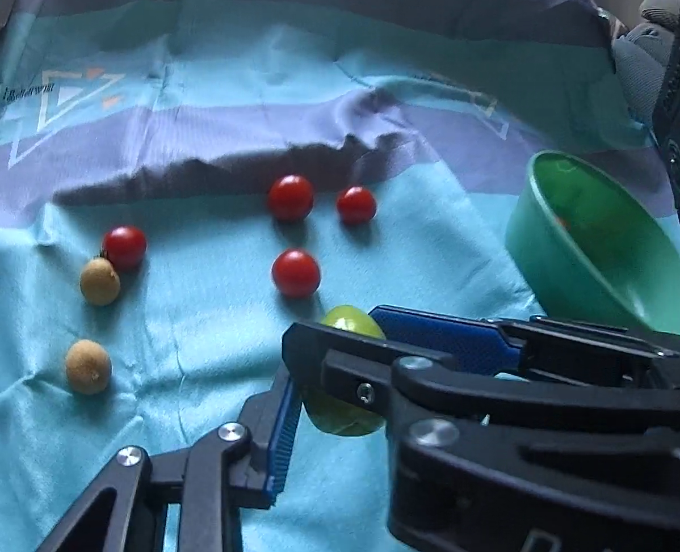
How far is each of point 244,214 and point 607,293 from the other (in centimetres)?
23.5

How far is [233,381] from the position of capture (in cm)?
16.7

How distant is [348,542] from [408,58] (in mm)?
616

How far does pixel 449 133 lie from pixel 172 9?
0.423 metres

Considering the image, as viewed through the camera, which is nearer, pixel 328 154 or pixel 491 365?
pixel 491 365

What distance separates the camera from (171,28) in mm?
349

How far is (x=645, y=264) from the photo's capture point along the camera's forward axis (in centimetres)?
25.3

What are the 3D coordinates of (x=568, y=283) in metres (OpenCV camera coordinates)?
(0.136, 0.004, 0.177)

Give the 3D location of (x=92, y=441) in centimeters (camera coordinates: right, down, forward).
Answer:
(-12.4, 8.1, 12.6)

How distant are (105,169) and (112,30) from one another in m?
0.315

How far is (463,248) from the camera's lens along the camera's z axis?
0.738 feet

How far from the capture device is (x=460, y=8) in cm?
46.6

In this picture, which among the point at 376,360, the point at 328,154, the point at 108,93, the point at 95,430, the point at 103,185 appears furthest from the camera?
the point at 108,93

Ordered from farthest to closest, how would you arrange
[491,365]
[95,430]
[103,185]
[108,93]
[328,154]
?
[108,93] > [328,154] > [103,185] > [95,430] > [491,365]

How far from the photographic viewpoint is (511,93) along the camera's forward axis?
1.748ft

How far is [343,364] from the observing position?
3.21 inches

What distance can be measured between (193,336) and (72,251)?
0.100m

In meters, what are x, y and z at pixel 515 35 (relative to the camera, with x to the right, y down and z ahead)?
(0.330, -0.467, 0.490)

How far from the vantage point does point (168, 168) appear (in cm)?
20.9

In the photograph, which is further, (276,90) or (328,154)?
(276,90)

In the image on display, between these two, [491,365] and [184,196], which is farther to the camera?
[184,196]

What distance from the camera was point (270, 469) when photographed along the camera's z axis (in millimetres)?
67

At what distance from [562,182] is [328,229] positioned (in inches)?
9.10
